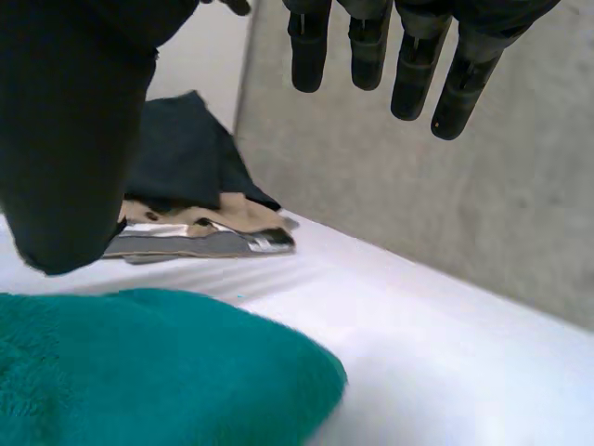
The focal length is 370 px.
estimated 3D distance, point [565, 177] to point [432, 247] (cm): 22.7
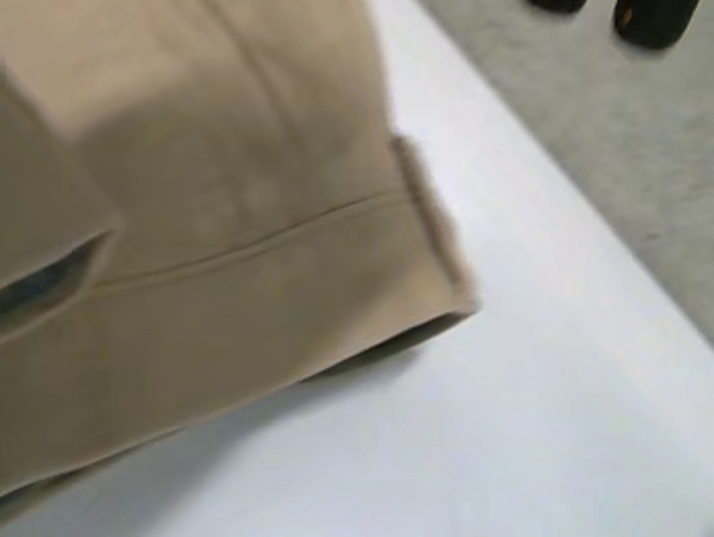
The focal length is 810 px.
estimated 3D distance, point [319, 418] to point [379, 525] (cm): 3.4
